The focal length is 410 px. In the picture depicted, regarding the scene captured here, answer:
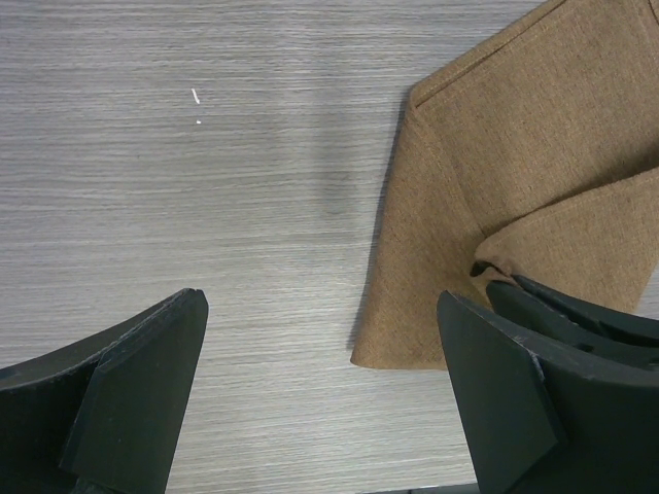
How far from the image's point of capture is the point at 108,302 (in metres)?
0.303

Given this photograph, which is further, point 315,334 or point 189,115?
point 315,334

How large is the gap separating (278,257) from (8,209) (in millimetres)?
194

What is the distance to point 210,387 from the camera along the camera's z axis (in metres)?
0.322

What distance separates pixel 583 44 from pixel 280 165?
0.800ft

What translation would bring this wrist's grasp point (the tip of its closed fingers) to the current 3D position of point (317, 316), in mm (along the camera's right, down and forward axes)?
(-7, 35, 170)

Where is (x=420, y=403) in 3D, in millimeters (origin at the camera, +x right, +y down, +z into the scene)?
(76, 131, 341)

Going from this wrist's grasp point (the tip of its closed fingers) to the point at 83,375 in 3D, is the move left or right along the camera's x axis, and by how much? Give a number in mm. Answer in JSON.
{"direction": "left", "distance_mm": 42}

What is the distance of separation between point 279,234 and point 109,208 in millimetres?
124

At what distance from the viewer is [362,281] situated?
0.318 metres

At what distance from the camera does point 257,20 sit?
277mm

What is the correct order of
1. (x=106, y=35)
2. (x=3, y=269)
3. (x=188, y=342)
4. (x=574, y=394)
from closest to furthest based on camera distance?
(x=574, y=394) < (x=188, y=342) < (x=106, y=35) < (x=3, y=269)

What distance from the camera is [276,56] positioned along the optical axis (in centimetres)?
28.3

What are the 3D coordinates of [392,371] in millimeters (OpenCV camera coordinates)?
(51, 101, 333)

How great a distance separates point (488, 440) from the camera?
0.104 m

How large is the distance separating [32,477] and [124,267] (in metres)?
0.258

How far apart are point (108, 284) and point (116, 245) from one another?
3.1 centimetres

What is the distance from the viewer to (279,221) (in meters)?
0.304

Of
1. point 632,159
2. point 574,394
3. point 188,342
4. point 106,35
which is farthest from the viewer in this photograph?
point 632,159

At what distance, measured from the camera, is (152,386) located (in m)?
0.103

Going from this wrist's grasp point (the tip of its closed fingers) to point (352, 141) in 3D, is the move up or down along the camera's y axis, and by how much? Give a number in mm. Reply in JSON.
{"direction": "up", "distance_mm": 98}

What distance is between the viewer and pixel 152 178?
290mm

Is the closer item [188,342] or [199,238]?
[188,342]

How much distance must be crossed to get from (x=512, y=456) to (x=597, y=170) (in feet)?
0.998

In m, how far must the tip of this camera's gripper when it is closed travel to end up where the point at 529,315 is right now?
0.115

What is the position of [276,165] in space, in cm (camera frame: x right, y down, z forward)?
(-4.0, -6.2, 29.6)
